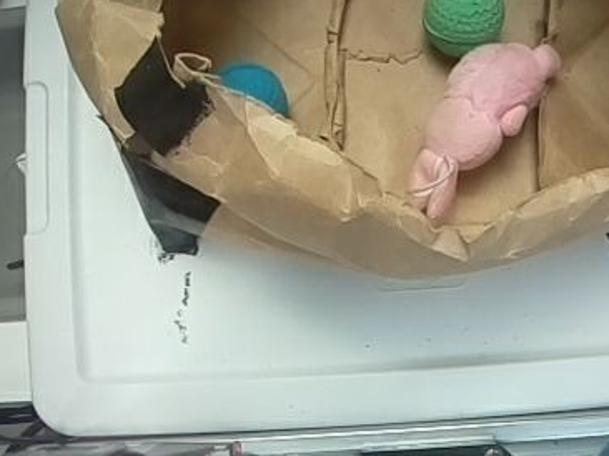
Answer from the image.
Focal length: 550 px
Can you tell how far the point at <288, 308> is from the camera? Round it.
11in

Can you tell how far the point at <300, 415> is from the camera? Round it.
11in

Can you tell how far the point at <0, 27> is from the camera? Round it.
13in

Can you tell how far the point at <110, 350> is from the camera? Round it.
11in

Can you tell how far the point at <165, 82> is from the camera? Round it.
7in

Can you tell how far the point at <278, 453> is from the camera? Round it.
11in

